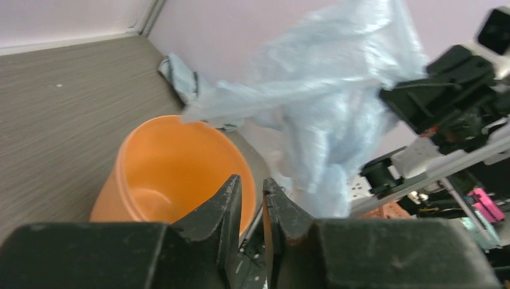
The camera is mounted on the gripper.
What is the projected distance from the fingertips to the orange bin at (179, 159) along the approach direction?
Roughly 25.1cm

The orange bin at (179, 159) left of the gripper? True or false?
True

